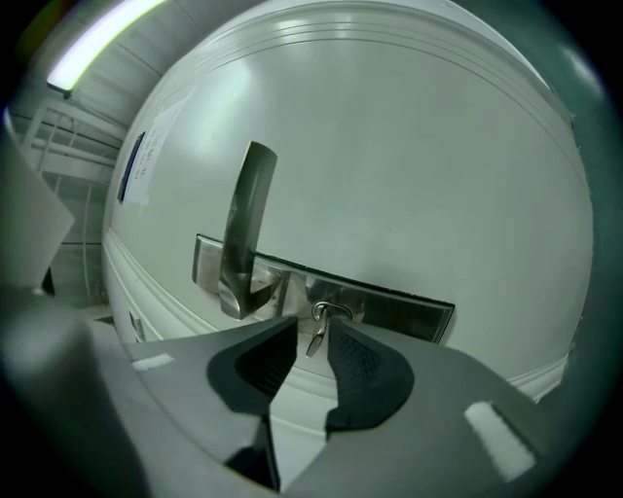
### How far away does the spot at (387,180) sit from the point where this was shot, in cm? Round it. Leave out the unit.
13

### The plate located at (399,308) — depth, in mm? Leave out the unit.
127

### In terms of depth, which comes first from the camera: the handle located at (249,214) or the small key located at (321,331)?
handle

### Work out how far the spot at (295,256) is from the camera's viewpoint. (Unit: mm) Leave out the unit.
149

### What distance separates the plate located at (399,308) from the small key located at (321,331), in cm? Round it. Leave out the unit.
8

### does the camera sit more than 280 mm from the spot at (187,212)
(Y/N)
N

